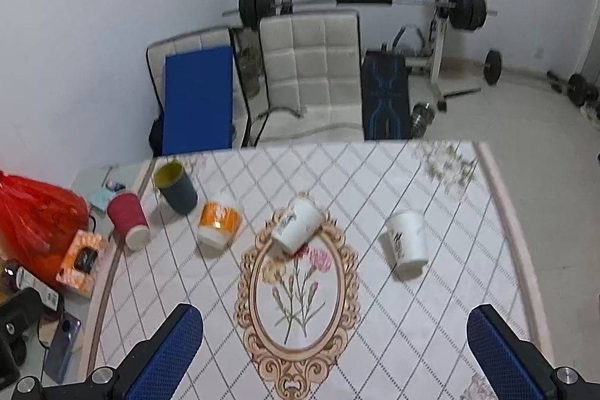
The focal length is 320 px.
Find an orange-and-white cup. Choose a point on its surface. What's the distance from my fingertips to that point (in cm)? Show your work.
Where the fingertips would meet: at (336, 303), depth: about 12.9 cm
Orange-and-white cup: at (218, 222), depth: about 53.3 cm
Forward = object depth - fingertip depth = 53.3 - 12.9 = 40.4 cm
Right of the fingertips: about -20.3 cm
Down from the fingertips: about -2.4 cm
Total distance = sqrt(forward^2 + right^2 + down^2) = sqrt(40.4^2 + (-20.3)^2 + (-2.4)^2) = 45.3 cm
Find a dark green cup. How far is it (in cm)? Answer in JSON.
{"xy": [174, 186], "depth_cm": 55.5}
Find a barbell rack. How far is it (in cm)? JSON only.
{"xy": [363, 1], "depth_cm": 154.9}
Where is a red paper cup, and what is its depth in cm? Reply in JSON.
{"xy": [126, 213], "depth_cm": 54.7}
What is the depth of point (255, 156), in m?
0.707
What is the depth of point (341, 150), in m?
0.704
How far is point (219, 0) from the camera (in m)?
1.636
